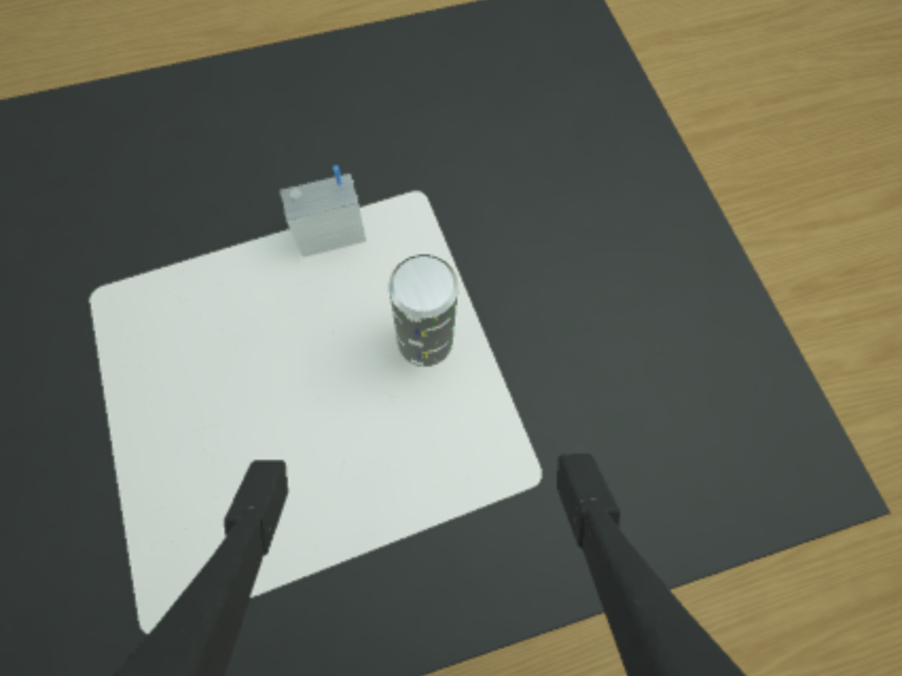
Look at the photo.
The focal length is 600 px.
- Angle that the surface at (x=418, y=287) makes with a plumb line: 90 deg
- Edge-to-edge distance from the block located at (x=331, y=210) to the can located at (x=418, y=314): 3.9 inches
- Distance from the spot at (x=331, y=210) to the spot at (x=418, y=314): 6.4 inches
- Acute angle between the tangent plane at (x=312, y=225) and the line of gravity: 1 deg
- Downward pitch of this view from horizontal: 70 deg
